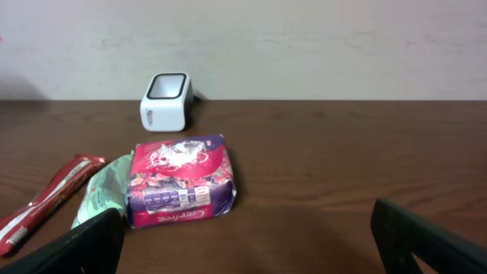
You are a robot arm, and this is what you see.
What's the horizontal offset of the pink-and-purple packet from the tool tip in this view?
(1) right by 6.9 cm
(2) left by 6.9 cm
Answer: 2
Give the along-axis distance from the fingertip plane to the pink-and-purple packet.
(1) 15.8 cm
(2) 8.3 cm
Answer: 1
